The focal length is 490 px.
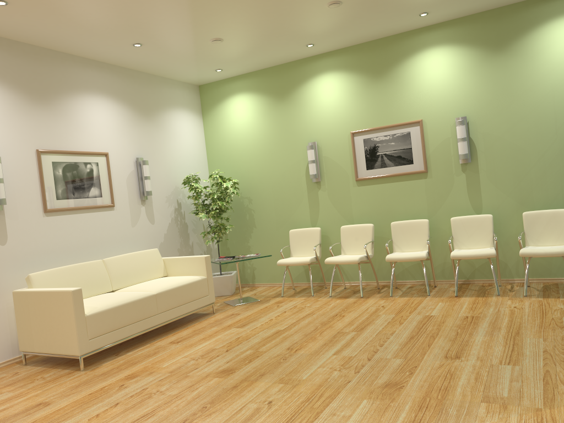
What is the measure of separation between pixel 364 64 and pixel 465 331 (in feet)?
12.9

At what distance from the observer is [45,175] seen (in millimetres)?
5422

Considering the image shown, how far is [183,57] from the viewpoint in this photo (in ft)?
21.2

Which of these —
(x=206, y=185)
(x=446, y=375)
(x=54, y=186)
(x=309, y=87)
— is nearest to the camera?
(x=446, y=375)

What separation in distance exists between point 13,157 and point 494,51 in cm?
563

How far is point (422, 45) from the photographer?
633 centimetres

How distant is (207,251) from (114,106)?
106 inches

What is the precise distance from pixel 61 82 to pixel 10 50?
643 mm

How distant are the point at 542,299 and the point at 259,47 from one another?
4.49 metres

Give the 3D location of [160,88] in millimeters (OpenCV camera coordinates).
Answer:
(-1793, -1817, 7210)

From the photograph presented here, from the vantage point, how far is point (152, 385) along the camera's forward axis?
151 inches

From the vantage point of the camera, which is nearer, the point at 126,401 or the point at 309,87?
the point at 126,401

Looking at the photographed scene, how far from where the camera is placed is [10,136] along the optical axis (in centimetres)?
510

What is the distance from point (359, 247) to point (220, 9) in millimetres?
3480

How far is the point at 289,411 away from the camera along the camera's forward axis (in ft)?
10.2

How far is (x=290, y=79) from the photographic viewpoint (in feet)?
23.8

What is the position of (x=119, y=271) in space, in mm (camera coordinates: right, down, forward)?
(-1906, 706, 5720)

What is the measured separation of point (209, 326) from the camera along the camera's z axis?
5.54m

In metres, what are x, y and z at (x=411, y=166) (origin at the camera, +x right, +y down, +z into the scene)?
(1.72, -0.61, 6.51)

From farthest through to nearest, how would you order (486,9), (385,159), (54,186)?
(385,159), (486,9), (54,186)

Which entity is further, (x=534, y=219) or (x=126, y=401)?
(x=534, y=219)

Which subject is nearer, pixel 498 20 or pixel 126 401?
pixel 126 401

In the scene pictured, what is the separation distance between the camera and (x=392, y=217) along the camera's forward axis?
6.68 m
